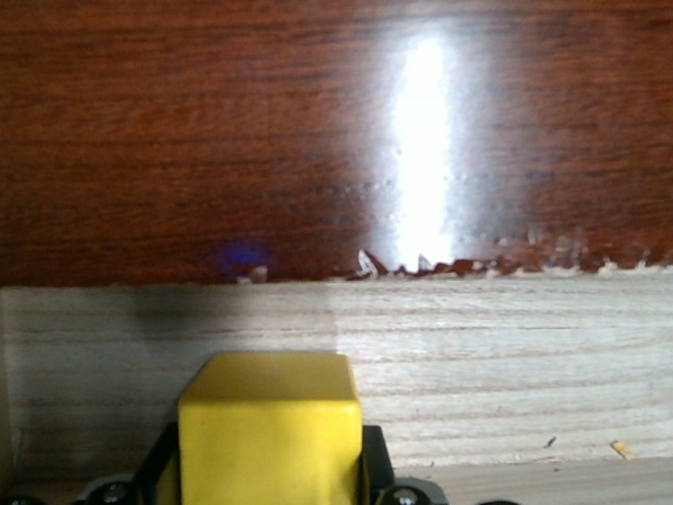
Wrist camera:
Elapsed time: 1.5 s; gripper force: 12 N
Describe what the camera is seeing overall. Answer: A yellow block sits at the bottom of the view between dark gripper parts, in front of a pale wooden surface. Above it is a glossy reddish-brown wood surface with a chipped lower edge and a bright white reflection. A few small bits of debris lie on the pale wood at the lower right.
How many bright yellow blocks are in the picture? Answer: One
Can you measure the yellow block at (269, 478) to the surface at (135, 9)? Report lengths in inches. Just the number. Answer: 4.7
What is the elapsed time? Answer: 1.5 s
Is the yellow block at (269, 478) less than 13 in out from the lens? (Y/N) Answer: Y.
